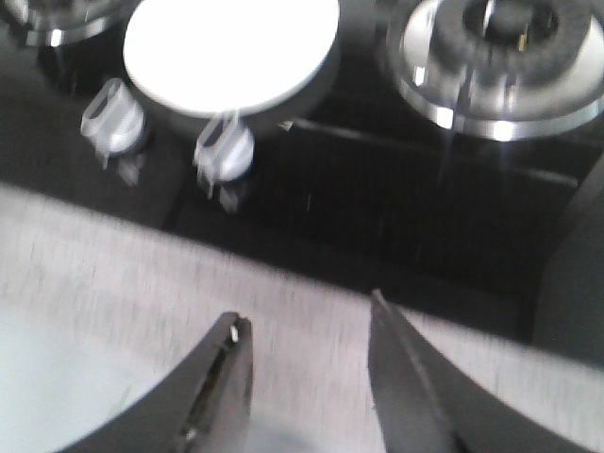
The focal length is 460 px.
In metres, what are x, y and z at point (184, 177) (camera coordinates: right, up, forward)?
(-0.087, 0.029, 0.353)

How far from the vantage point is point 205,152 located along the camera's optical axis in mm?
312

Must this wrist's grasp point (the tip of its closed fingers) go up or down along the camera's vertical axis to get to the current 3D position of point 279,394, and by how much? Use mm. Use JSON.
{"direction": "down", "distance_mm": 72}

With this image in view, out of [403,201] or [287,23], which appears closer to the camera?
[403,201]

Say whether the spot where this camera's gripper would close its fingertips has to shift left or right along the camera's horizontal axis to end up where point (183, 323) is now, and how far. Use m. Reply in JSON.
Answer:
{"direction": "left", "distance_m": 0.077}

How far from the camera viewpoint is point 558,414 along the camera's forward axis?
0.247 m

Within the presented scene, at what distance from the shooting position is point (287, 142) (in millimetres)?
355

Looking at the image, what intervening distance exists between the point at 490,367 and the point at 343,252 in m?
0.108

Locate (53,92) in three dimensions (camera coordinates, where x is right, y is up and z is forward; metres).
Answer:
(-0.219, 0.109, 0.418)

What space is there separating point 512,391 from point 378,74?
248 mm

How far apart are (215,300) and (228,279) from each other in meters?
0.016

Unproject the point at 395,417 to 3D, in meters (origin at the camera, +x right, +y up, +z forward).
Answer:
(0.019, -0.039, 0.091)

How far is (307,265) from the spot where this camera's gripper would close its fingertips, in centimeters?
18.8

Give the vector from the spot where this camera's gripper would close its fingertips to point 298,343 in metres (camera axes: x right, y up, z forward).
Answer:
(-0.003, -0.047, 0.168)

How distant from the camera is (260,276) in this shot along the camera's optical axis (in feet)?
1.011

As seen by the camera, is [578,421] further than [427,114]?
No

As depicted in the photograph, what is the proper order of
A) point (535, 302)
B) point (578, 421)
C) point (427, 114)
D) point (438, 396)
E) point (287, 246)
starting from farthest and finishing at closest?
point (427, 114)
point (287, 246)
point (535, 302)
point (578, 421)
point (438, 396)

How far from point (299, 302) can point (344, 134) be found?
134 millimetres

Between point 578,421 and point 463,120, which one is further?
point 463,120

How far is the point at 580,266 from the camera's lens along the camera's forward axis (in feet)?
0.920

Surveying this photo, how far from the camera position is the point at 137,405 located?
0.075m

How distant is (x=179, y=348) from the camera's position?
293mm

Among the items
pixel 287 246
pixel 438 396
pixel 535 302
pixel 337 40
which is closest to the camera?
pixel 438 396

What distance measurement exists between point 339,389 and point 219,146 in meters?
0.172

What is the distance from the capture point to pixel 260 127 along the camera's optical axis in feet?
1.198

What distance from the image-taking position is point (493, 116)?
0.332 metres

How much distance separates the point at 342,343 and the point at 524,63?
0.746 ft
